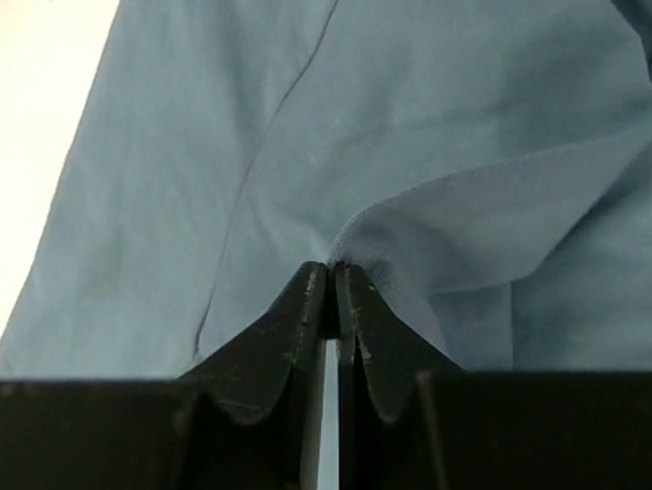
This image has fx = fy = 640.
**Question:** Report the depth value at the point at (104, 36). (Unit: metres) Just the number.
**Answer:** 0.29

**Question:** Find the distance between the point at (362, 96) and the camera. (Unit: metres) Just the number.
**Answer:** 0.22

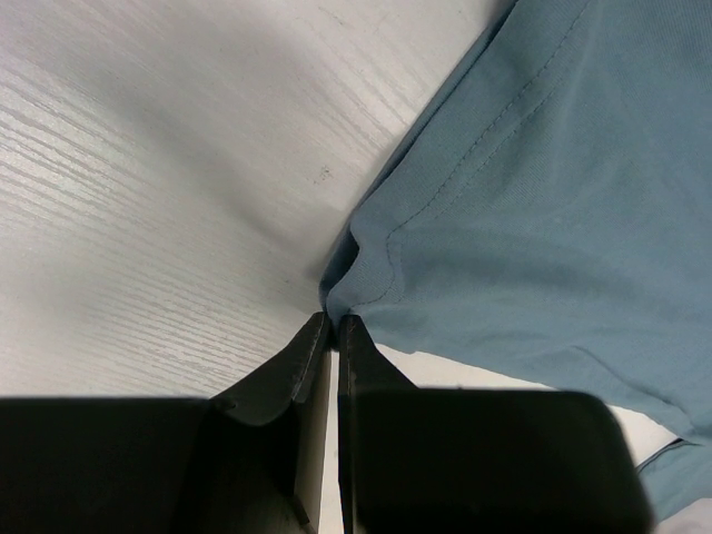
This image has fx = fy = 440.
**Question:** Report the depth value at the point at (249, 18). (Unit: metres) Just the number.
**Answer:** 0.10

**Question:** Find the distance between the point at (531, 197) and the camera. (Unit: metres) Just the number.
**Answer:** 0.16

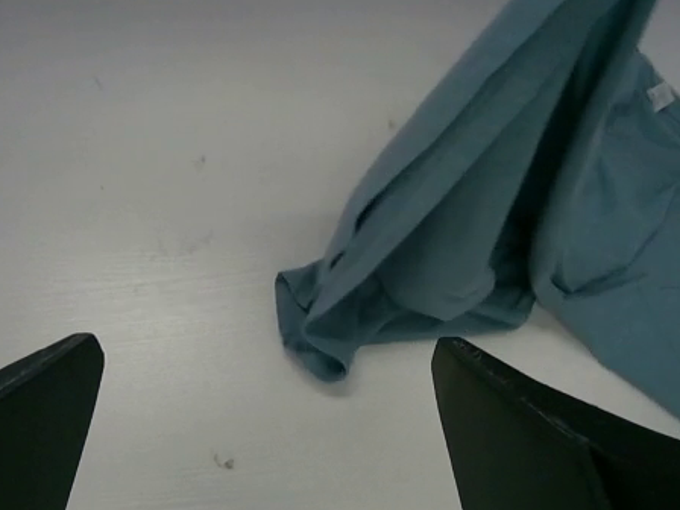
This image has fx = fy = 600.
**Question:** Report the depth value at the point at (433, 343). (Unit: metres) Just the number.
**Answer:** 0.52

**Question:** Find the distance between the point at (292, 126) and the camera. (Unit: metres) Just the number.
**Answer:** 0.57

